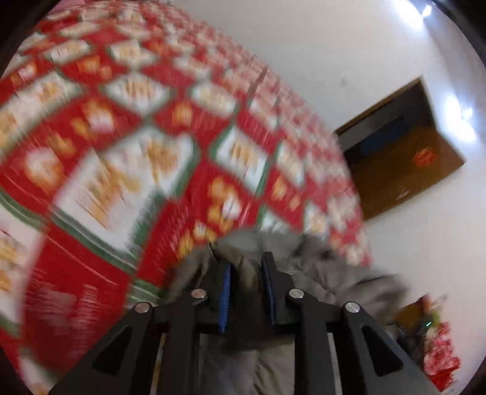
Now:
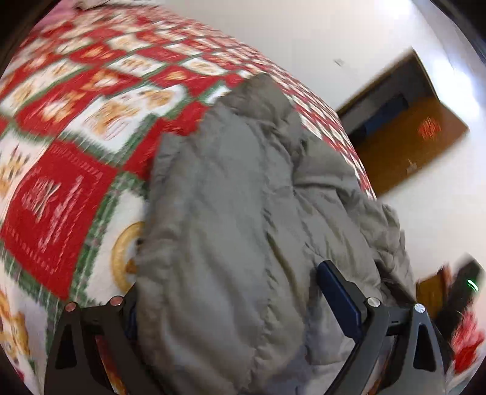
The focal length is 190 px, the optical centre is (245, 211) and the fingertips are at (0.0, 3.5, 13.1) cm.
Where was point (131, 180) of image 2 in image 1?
[147, 289]
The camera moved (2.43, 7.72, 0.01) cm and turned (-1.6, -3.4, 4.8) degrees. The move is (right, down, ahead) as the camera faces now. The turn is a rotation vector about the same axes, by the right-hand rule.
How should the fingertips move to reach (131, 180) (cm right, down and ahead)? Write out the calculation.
In image 1: (147, 289)
Lens distortion: too large to triangulate
Depth ~ 11.6 cm
Right of the camera ~ -8.0 cm
Down from the camera ~ -2.2 cm
From the fingertips = (right, down, depth) - fingertips = (-8.0, -2.2, 11.6) - (0.0, 3.5, 13.1) = (-8.0, -5.7, -1.5) cm
Between the fingers? no
